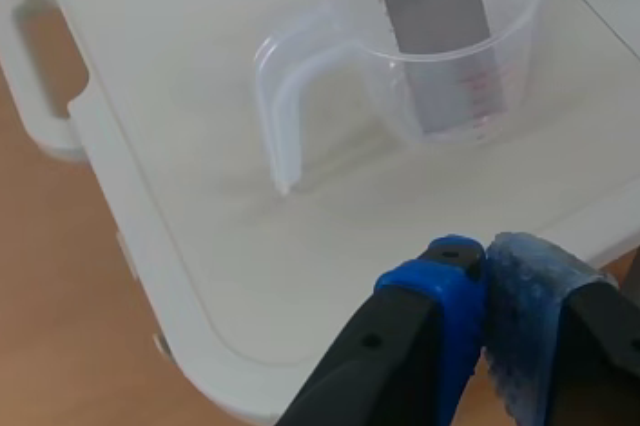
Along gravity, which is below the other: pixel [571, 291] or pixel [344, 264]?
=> Pixel [344, 264].
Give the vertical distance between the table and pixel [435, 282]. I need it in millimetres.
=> 200 millimeters.
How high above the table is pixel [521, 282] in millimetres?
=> 194 millimeters.
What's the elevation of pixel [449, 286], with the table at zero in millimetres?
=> 199 millimeters.
